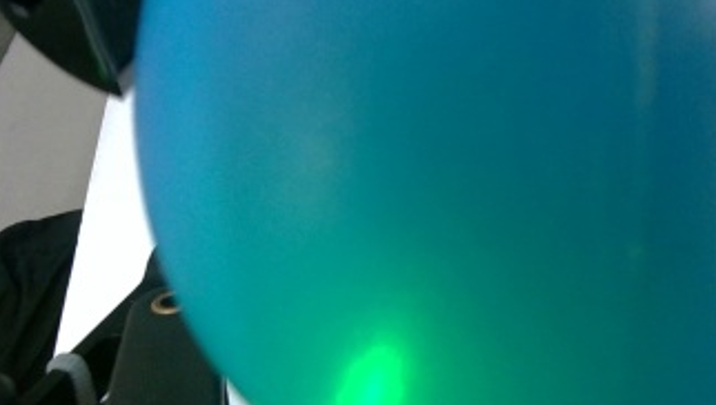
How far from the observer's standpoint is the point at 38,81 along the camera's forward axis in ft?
4.028

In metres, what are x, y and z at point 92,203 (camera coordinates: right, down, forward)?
(-0.142, 0.000, 0.258)

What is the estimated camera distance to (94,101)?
119.4 cm

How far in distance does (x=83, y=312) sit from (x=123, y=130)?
4.38 inches

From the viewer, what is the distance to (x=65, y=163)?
108.5 centimetres

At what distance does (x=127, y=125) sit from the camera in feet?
0.943

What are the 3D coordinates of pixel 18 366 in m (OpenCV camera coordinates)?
(-0.230, 0.111, 0.331)

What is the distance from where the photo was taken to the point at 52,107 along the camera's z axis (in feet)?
3.866

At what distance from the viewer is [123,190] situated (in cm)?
26.3

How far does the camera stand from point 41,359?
338 millimetres

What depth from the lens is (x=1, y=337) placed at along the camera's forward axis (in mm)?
333
